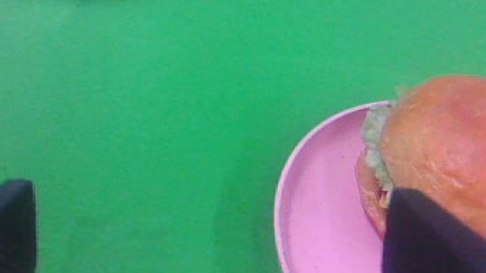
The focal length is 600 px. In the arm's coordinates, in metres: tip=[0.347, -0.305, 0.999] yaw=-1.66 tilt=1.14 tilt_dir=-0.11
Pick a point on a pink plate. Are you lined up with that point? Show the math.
Pink plate: at (319, 254)
Spot straight below the gripper: below the picture
Error right in the picture: about 0.075 m
Error up in the picture: about 0.114 m
Picture right, in the arm's axes = (cos(yaw), sin(yaw)) = (cos(-1.66), sin(-1.66)) = (-0.089, -0.996)
Picture up, in the arm's axes = (-sin(yaw), cos(yaw)) = (0.996, -0.089)
Move = error right * picture right + error up * picture up = 0.075 * (-0.089, -0.996) + 0.114 * (0.996, -0.089) = (0.107, -0.085) m
New position = tip + move = (0.347, -0.305) + (0.107, -0.085) = (0.454, -0.390) m
Distance to move = sqrt(0.107^2 + (-0.085)^2) = 0.137 m
Lined up (within 0.02 m)? 0.137 >= 0.02, so no
